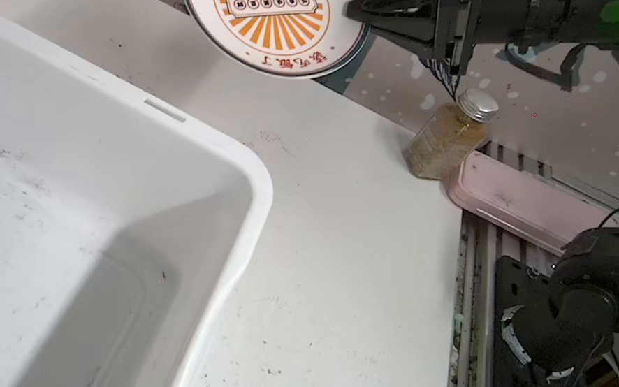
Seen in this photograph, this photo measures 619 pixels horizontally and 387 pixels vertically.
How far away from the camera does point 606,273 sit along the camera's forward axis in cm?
49.1

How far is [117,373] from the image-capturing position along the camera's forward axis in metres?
0.375

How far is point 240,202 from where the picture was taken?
0.371m

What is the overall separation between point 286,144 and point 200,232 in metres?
0.240

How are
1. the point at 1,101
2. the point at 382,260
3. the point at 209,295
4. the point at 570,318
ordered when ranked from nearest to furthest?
the point at 209,295 < the point at 1,101 < the point at 570,318 < the point at 382,260

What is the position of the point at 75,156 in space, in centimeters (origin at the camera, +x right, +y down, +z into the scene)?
(-21.9, -3.3, 40.8)

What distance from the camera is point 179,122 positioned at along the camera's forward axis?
37.0cm

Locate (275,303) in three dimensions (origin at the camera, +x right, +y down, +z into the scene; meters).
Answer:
(-0.038, 0.102, 0.488)

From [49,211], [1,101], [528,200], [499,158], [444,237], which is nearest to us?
[1,101]

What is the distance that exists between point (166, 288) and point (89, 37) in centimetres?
36.8

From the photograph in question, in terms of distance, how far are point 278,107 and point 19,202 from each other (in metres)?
0.370

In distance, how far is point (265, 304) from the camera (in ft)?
1.579

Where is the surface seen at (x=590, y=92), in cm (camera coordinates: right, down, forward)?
(34.0, -12.4, 73.7)

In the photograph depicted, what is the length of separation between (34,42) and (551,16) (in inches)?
15.93

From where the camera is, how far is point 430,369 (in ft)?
1.726

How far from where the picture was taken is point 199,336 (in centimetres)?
27.9

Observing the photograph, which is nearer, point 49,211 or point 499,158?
point 49,211

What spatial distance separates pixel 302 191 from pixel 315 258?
0.284 feet

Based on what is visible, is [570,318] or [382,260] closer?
[570,318]

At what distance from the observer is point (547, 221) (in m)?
0.702

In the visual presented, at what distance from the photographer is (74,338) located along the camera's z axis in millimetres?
372

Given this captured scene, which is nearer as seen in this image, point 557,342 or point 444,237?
point 557,342

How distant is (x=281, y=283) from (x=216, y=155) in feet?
0.594
